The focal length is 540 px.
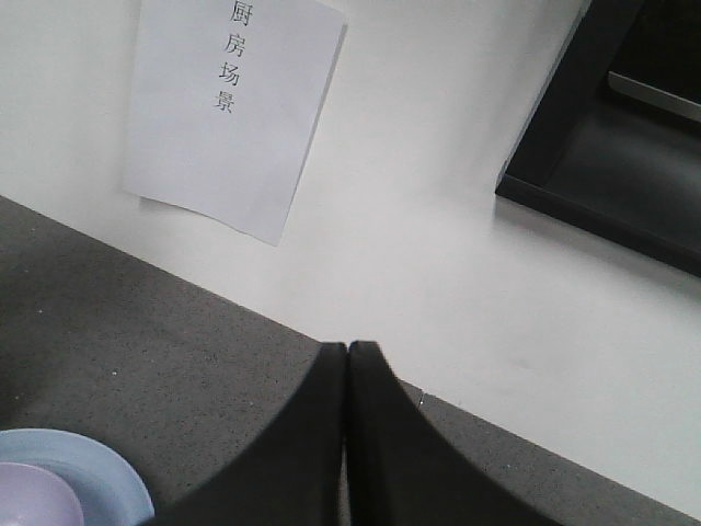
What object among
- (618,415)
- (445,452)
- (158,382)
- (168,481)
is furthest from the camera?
(618,415)

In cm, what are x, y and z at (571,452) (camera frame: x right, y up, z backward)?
(27.2, -25.2, -68.1)

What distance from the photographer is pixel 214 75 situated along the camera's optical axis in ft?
1.978

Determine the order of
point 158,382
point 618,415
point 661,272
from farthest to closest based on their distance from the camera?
1. point 618,415
2. point 158,382
3. point 661,272

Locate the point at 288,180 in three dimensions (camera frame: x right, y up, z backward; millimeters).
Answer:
(-75, 82, -642)

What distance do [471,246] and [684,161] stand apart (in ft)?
0.713

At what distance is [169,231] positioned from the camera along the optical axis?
730 mm

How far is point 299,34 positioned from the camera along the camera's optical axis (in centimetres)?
56.3

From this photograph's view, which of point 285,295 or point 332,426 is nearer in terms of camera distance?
point 332,426

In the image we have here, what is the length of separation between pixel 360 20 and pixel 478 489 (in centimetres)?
54.4

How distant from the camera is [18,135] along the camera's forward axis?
2.407 feet

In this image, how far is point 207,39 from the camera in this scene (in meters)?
0.587

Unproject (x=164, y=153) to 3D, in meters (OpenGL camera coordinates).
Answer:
(-0.227, 0.116, -0.659)

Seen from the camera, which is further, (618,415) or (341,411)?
(618,415)

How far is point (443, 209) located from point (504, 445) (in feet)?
0.983

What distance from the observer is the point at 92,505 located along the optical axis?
458 millimetres

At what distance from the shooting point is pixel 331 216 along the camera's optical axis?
25.59 inches

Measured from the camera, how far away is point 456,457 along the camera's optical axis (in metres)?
0.075

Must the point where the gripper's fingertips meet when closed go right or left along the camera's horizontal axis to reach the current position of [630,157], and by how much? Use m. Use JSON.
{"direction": "right", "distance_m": 0.248}

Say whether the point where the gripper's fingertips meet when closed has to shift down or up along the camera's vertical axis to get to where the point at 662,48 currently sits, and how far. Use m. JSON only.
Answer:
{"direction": "up", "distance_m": 0.194}

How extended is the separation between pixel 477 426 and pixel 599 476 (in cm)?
15.8

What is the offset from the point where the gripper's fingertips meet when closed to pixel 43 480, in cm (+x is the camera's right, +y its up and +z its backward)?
(-26.1, -16.6, -34.2)

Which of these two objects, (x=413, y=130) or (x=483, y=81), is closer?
(x=483, y=81)

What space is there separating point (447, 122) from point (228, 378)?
1.239 ft

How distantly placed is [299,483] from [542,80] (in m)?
0.527

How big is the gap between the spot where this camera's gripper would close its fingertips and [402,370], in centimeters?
60.9

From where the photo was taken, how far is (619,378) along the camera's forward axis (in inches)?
24.59
